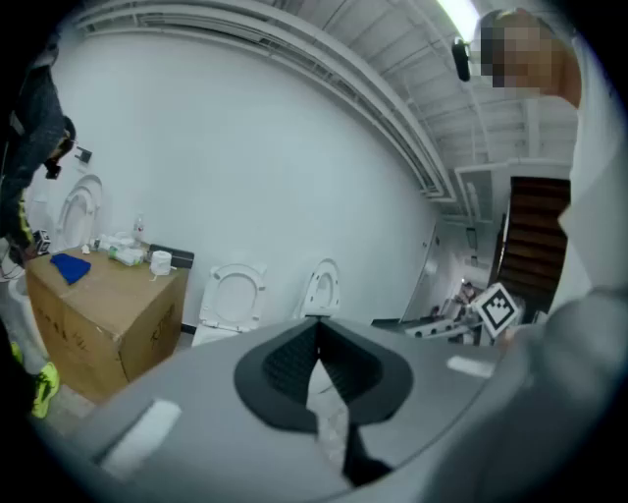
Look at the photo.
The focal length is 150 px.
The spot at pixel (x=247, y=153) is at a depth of 96 centimeters.
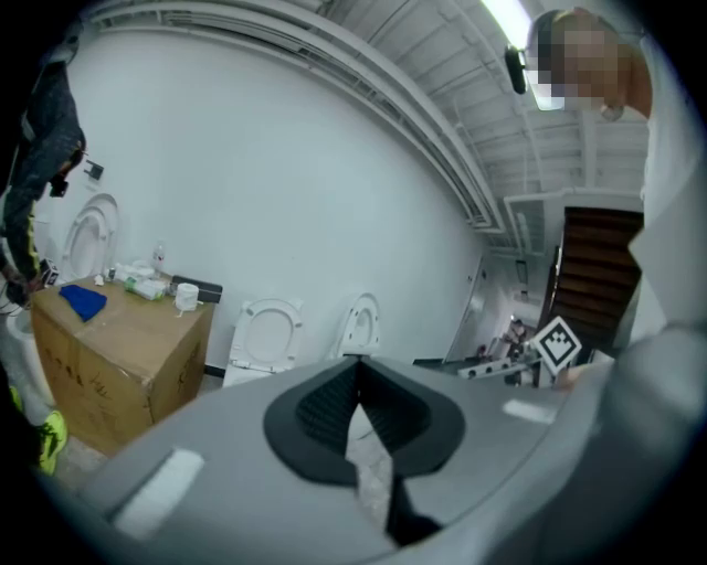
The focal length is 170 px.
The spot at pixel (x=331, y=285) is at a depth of 131 centimeters.
